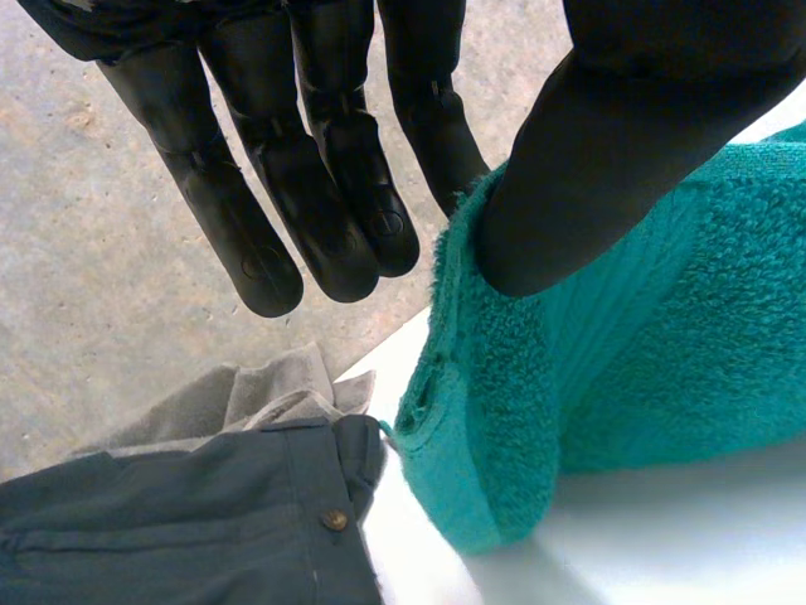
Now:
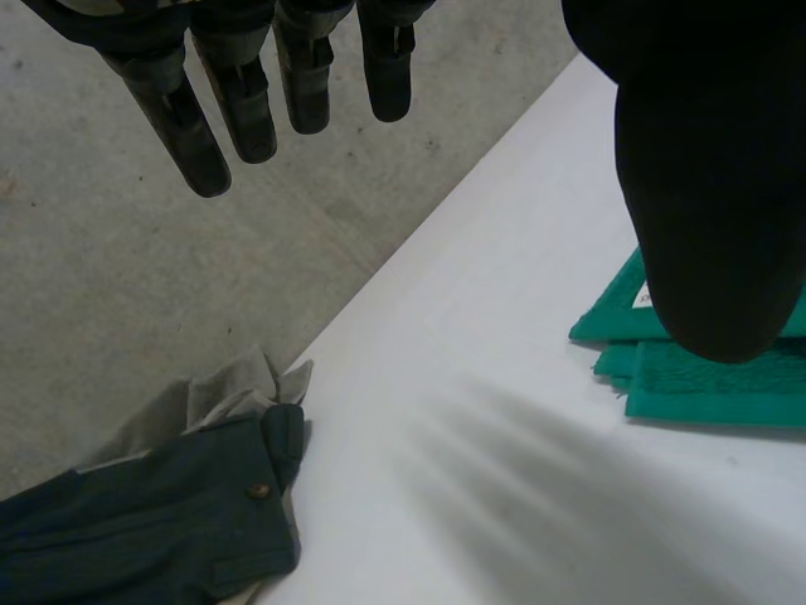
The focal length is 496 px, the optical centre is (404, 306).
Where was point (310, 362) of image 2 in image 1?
[373, 372]
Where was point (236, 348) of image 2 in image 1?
[291, 342]
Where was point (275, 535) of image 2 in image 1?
[358, 584]
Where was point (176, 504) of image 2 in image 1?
[233, 520]
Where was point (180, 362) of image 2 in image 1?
[229, 347]
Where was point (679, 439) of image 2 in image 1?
out of view
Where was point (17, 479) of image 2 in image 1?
[27, 447]
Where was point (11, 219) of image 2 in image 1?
[82, 157]
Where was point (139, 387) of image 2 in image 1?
[179, 367]
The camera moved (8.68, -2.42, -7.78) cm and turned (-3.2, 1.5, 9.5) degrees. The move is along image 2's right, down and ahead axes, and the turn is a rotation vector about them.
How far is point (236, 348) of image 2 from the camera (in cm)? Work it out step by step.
Same point in image 1: (291, 342)
Lens distortion: small
With the camera's turn undone = (291, 342) rotated by (3.2, -1.5, -9.5) degrees = (283, 334)
Disparity in x = 283 − 236 = 47 px
Pixels from centre = 283 − 404 = -121 px
Depth = (focal length × move right − pixels from centre × move ahead) ÷ disparity = (496 × 8.68 − (-121) × (-7.78)) ÷ 47 = (4305.28 − 941.38) ÷ 47 = 3363.9 ÷ 47 = 71.6 cm
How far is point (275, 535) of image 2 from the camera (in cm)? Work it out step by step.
Same point in image 1: (358, 584)
Lens distortion: small
With the camera's turn undone = (358, 584) rotated by (3.2, -1.5, -9.5) degrees = (390, 554)
Disparity in x = 390 − 275 = 115 px
Pixels from centre = 390 − 404 = -14 px
Depth = (focal length × move right − pixels from centre × move ahead) ÷ disparity = (496 × 8.68 − (-14) × (-7.78)) ÷ 115 = (4305.28 − 108.92) ÷ 115 = 4196.36 ÷ 115 = 36.5 cm
